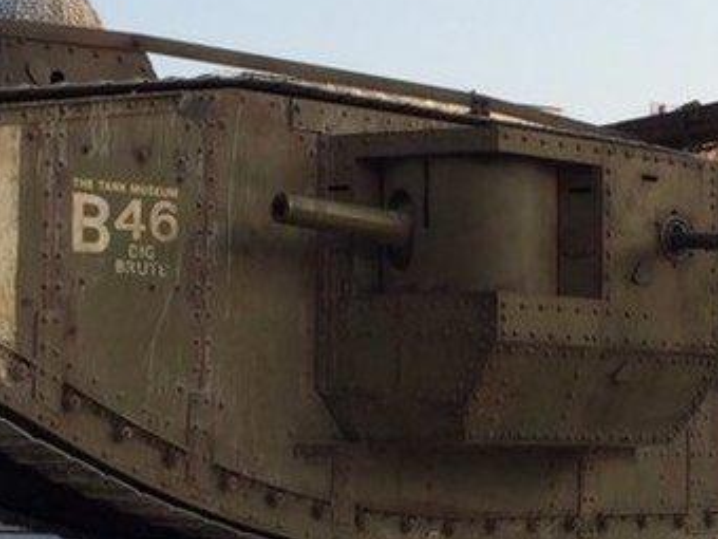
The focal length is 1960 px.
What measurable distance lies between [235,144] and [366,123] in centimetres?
82

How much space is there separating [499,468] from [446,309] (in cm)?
121

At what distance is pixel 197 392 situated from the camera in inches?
366

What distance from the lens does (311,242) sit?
9.84 m

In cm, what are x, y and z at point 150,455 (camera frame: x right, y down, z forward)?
(-94, 84, 909)

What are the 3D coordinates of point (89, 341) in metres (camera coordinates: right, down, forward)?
(-1.20, 0.32, 9.02)

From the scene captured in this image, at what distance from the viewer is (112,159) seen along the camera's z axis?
926 centimetres

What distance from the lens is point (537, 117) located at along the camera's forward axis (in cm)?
1084

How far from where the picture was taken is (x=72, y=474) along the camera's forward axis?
28.9ft

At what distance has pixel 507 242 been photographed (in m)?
9.50

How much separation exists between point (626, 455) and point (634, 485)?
0.19 metres

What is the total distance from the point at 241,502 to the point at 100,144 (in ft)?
5.90

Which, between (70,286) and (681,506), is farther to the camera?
(681,506)

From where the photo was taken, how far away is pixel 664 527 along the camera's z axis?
36.0 feet

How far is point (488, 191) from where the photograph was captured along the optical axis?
9.49m

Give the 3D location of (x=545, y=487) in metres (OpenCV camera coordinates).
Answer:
(0.99, 1.16, 10.43)

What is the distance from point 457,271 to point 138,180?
1563 millimetres

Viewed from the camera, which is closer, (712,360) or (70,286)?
(70,286)

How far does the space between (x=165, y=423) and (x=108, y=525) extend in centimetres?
114

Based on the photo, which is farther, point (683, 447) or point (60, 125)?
point (683, 447)

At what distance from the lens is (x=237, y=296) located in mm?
9537
